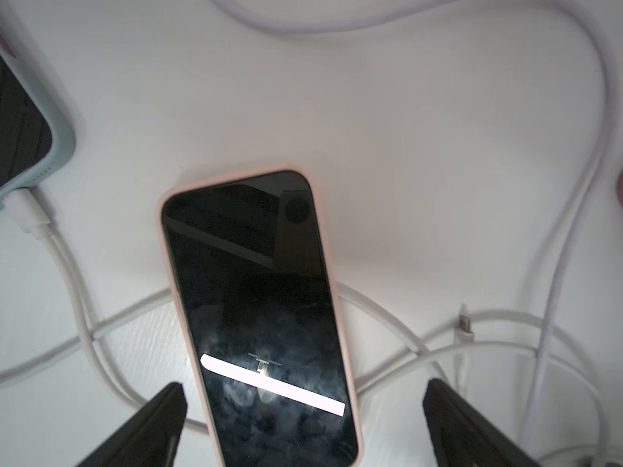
### How far would I have to move to get from pixel (x=151, y=27) to pixel (x=9, y=211) in a straight line (centimetres)? Format: JSON
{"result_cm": 10.8}

### How far would I have to move to get from pixel (x=50, y=220) to pixel (x=287, y=189) in a straight line (centimetres)? Format: JSON
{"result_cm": 12.2}

### How far would I have to move to get from pixel (x=607, y=151) to pixel (x=523, y=243) in a straight line (centimetres)? Format: JSON
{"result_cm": 6.3}

### In this picture, how far from the camera is pixel (x=523, y=243) (centimetres)? Format: JSON
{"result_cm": 14.7}

### Is the gap between the camera and pixel (x=50, y=220) smaller than 26 cm? Format: JSON
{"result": true}

### Is the camera closer to pixel (x=9, y=211) than to pixel (x=607, y=151)? Format: JSON
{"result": true}

